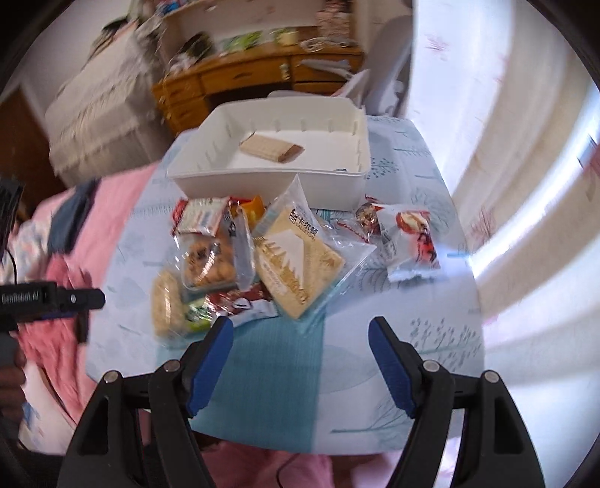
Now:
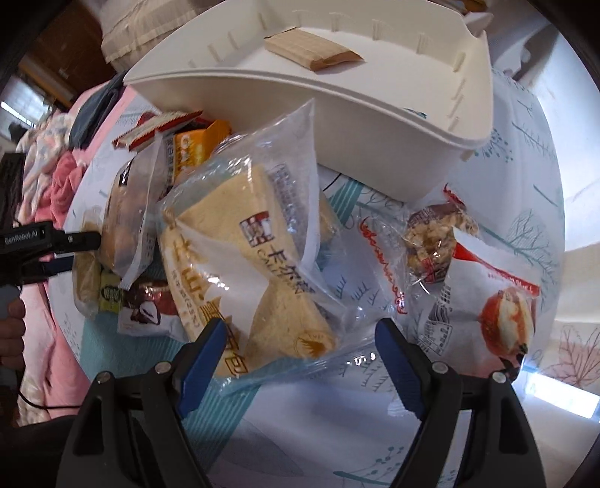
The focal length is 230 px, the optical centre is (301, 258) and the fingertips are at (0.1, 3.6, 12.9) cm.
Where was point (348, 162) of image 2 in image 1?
[321, 201]
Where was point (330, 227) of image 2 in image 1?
[327, 224]
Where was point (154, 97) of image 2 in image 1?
[186, 189]
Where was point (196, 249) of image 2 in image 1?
[274, 246]
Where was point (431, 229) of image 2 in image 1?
[366, 211]
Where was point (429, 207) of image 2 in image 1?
[362, 205]
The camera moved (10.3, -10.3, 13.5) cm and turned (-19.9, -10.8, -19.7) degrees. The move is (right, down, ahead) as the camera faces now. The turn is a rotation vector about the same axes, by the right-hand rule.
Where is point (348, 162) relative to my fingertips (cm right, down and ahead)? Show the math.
Match in image 1: (321, 201)
Lens distortion: small
With the camera's turn undone = (321, 201) rotated by (19.9, 10.8, 19.7) degrees = (411, 122)
Disparity in x = 411 - 348 = 63 px
Pixels from centre = 411 - 301 = 110 px
Depth = (focal length * move right - pixels from centre * move ahead) / disparity = (230 * 10.3 - 110 * 13.5) / 63 = (2369 - 1485) / 63 = 884 / 63 = 14.0 cm
Right of the camera ≈ 3.1 cm
Down from the camera ≈ -6.4 cm
From the fingertips = (right, down, depth) - fingertips = (3.1, -6.4, 14.0) - (0.1, 3.6, 12.9) = (3.0, -10.0, 1.1) cm
If I closed now, would that point be between the fingertips? no
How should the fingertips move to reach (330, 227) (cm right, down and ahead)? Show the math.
Match in image 1: (327, 224)
Lens distortion: small
With the camera's turn undone = (327, 224) rotated by (19.9, 10.8, 19.7) degrees = (405, 153)
Disparity in x = 405 - 330 = 75 px
Pixels from centre = 405 - 301 = 104 px
Depth = (focal length * move right - pixels from centre * move ahead) / disparity = (230 * 10.3 - 104 * 13.5) / 75 = (2369 - 1404) / 75 = 965 / 75 = 12.9 cm
Right of the camera = (x - centre x) * depth / focal length = (330 - 301) * 12.9 / 230 = 1.6 cm
Down from the camera = (y - centre y) * depth / focal length = (227 - 258) * 12.9 / 230 = -1.7 cm
From the fingertips = (right, down, depth) - fingertips = (1.6, -1.7, 12.9) - (0.1, 3.6, 12.9) = (1.5, -5.3, 0.0) cm
If I closed now, would that point be between the fingertips? no
